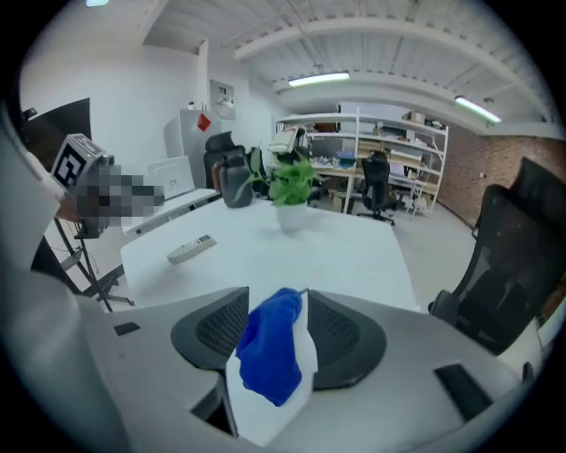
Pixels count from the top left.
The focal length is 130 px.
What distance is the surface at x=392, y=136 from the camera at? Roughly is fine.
Roughly 186 centimeters.
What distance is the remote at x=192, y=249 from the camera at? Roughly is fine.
Roughly 30 centimeters.
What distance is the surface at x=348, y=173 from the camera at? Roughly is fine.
Roughly 179 centimeters.
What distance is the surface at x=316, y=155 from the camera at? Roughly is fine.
Roughly 243 centimeters.
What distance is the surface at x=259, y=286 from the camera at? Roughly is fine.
Roughly 23 centimeters.
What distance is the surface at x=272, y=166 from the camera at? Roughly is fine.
Roughly 283 centimeters.
